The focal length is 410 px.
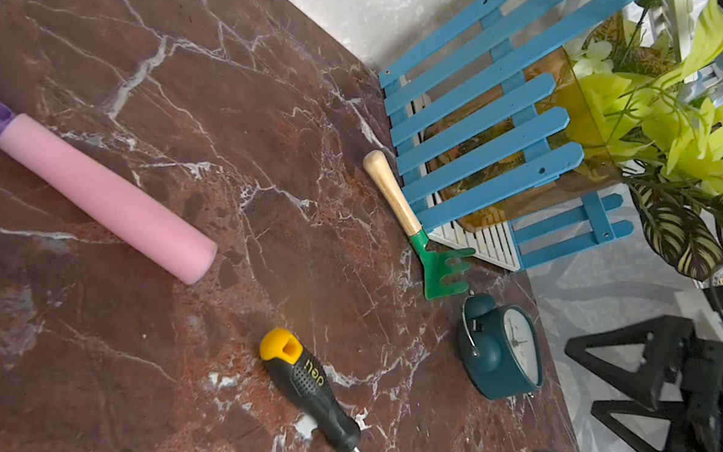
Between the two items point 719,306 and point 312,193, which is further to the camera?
point 719,306

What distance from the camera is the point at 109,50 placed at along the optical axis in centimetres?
23.1

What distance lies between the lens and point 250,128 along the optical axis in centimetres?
30.3

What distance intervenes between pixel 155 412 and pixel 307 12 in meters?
0.422

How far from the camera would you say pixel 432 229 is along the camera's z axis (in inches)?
17.18

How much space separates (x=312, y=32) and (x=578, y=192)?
330 mm

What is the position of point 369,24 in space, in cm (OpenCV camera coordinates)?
(0.7, -22.6, 50.3)

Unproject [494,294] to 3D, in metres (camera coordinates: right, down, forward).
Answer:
(0.183, 0.090, 0.585)

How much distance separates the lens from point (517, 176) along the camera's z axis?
38.7 cm

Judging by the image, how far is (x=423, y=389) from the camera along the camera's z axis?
363mm

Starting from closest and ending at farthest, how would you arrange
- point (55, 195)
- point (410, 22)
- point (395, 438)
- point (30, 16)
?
point (55, 195), point (30, 16), point (395, 438), point (410, 22)

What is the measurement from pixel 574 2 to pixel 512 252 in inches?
13.32

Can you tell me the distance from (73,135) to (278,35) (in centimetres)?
22.6

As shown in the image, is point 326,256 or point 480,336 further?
point 480,336

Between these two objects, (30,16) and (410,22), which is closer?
(30,16)

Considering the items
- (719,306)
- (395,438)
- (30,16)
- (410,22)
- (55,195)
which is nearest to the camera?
(55,195)

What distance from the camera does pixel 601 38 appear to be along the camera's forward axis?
45.8 centimetres

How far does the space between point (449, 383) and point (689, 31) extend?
365 millimetres

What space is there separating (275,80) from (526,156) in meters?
0.235

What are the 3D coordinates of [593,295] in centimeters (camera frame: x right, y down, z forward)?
(40.0, 11.5, 74.1)

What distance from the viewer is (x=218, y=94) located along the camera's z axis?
289mm

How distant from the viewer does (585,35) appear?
42.1cm

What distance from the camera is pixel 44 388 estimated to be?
152mm
